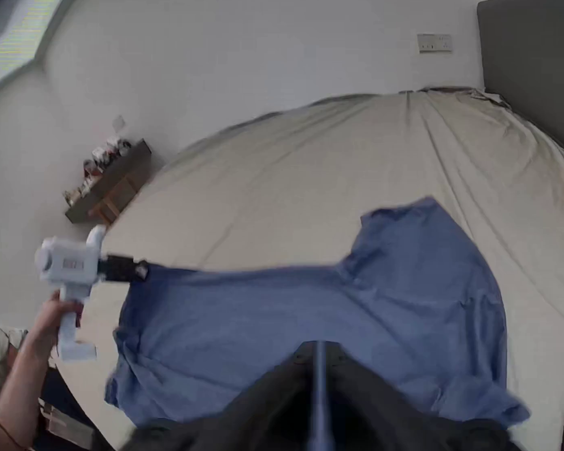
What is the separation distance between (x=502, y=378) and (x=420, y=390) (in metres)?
0.089

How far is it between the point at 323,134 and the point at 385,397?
0.625 meters

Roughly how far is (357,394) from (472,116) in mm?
773

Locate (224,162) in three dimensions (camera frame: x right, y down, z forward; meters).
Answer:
(-0.177, -0.192, 0.678)

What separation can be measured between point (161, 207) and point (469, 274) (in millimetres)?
717

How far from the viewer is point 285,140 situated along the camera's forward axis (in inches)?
25.17

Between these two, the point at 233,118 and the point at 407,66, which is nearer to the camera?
the point at 407,66

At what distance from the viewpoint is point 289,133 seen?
67.2cm

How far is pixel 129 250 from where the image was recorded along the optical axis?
53.2cm

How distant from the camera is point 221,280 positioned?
1.084 ft

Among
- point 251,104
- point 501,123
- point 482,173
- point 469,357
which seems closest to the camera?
point 469,357

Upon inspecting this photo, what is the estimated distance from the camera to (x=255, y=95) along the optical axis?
107.7 cm

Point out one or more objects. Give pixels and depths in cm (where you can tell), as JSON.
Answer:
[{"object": "dark headboard", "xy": [562, 76]}, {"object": "shirt", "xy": [310, 315], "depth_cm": 24.8}]

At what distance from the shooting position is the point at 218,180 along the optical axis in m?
0.596

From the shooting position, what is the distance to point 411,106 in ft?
1.982

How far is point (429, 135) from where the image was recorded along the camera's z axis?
0.451 metres

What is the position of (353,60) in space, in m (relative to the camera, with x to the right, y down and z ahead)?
(0.294, -0.778, 0.867)

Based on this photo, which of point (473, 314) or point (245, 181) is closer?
point (473, 314)
